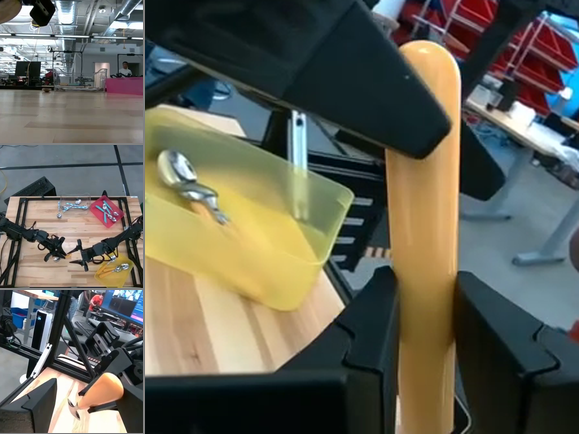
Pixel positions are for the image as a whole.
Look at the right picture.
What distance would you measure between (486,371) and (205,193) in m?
0.459

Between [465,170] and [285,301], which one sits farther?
[285,301]

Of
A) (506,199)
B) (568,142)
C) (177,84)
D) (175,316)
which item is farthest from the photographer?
(506,199)

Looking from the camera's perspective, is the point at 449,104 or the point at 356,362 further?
the point at 449,104

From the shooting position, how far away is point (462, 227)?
121.81 inches

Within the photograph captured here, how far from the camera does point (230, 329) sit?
0.356 metres

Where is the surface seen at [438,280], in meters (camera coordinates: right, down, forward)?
(0.018, 0.014, 0.095)

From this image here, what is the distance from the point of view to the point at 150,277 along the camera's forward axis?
1.213 feet

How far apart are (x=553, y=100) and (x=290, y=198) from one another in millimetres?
5294

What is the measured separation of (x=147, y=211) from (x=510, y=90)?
11.193 feet

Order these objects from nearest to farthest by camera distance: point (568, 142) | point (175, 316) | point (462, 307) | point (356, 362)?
point (356, 362) < point (462, 307) < point (175, 316) < point (568, 142)

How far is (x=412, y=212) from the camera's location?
0.306ft

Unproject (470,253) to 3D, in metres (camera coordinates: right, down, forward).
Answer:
(0.735, 0.244, 2.788)

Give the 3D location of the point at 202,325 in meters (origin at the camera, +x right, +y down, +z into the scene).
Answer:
(-0.129, 0.088, 0.348)

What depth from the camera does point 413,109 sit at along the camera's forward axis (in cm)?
8.9

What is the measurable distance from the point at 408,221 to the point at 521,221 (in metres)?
3.905

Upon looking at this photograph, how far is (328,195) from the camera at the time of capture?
526 mm

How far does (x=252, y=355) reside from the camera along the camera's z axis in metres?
0.342

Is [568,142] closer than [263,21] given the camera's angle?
No

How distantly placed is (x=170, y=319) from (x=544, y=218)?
4.234m

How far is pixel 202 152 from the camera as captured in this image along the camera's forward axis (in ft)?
1.745

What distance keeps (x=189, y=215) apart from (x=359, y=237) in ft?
1.431

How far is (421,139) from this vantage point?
8.8 centimetres
